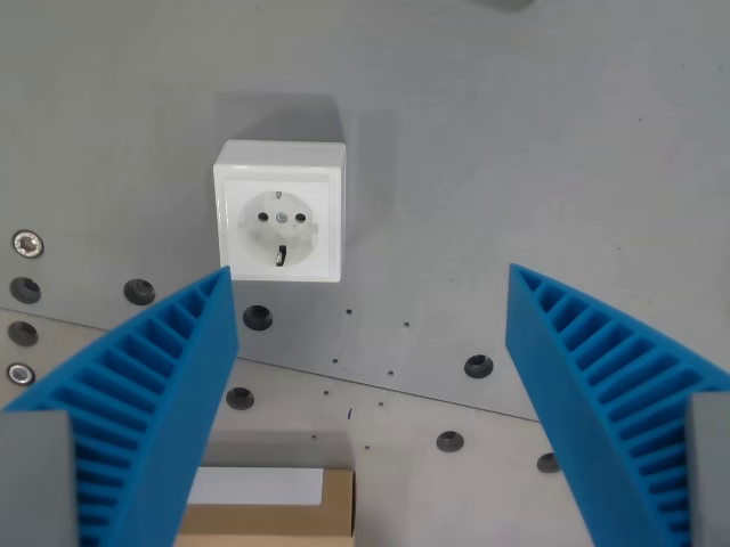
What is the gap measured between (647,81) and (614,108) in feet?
0.065

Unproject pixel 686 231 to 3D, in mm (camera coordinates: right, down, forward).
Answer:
(177, -27, 389)

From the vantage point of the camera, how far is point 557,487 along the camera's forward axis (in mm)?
474

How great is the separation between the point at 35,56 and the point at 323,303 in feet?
0.649

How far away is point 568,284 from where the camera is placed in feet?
1.328

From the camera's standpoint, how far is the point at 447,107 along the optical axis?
1.175ft

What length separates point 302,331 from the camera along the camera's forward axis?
41.9 cm

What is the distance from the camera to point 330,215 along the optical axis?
0.338 meters

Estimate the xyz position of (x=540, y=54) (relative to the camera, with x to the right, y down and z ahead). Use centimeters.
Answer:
(8.5, -11.3, 34.6)

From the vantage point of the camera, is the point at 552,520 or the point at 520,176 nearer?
the point at 520,176

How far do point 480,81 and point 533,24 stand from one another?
0.117 feet

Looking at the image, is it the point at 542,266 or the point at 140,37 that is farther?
the point at 542,266

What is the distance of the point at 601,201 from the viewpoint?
1.251ft

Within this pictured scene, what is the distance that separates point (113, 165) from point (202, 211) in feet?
0.169

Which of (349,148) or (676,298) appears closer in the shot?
(349,148)

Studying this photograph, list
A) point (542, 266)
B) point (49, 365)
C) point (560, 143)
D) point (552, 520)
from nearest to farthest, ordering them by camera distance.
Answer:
point (560, 143) < point (542, 266) < point (49, 365) < point (552, 520)

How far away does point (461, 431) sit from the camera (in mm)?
453

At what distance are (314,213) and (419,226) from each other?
0.076 metres

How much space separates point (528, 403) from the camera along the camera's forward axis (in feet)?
1.453

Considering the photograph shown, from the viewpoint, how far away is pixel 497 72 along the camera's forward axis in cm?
35.0

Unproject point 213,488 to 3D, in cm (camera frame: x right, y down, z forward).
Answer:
(-9.9, 13.3, 44.5)

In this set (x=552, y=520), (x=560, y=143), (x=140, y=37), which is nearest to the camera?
(x=140, y=37)

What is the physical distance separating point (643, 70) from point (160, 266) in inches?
11.05
